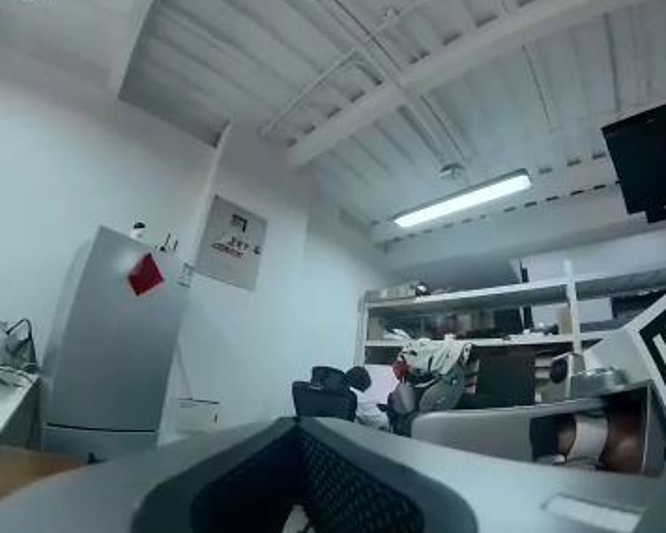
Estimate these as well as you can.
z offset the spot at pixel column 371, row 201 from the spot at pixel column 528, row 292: 0.88 metres
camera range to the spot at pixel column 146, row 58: 1.52 metres
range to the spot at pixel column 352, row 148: 2.44 metres
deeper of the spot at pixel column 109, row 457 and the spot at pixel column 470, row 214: The spot at pixel column 470, row 214
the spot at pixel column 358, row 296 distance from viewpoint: 3.23 metres
